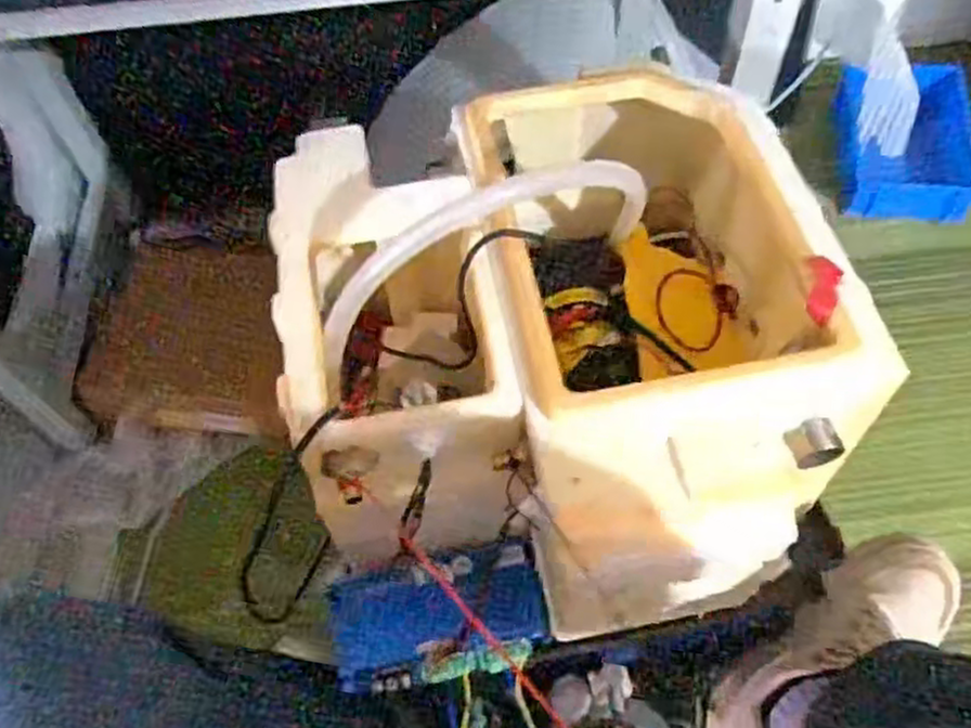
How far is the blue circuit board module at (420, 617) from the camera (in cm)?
59.0
